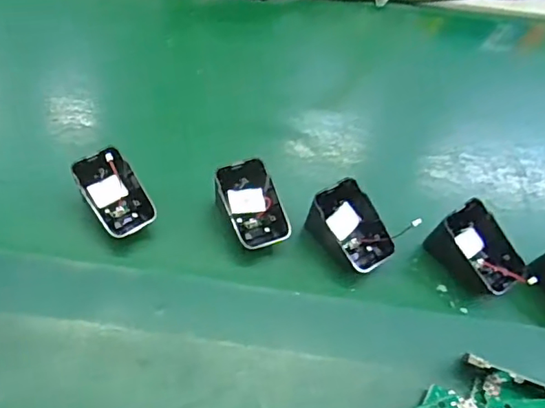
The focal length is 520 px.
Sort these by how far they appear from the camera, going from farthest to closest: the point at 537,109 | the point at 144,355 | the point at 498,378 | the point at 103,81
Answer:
the point at 537,109 → the point at 103,81 → the point at 498,378 → the point at 144,355

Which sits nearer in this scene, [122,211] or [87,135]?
[122,211]

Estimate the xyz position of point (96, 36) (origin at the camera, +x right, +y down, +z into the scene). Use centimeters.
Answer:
(-20.0, -18.5, 57.7)

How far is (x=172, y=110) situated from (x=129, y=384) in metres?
0.296

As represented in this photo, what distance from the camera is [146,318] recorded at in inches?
13.89

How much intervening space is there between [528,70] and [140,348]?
22.56 inches

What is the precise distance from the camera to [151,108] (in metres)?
0.526

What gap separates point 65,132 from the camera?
1.510ft

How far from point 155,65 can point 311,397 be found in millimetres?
389

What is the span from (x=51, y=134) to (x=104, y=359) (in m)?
0.226

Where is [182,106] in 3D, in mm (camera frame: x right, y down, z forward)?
(-97, -97, 537)

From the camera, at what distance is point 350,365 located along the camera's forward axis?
37.2cm

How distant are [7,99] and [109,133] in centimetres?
10.1

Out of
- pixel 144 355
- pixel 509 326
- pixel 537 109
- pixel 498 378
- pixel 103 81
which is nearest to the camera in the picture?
pixel 144 355

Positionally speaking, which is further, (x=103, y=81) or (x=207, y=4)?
(x=207, y=4)

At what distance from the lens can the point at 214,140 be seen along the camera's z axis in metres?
0.506

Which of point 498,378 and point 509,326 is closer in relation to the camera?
point 498,378

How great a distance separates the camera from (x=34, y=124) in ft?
1.487

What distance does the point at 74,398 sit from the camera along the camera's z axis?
1.043 feet

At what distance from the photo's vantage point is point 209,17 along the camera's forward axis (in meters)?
0.644

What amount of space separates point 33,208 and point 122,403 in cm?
18.2

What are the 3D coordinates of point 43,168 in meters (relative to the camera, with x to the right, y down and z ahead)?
(-0.202, -0.032, 0.430)

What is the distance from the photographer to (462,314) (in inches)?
16.80
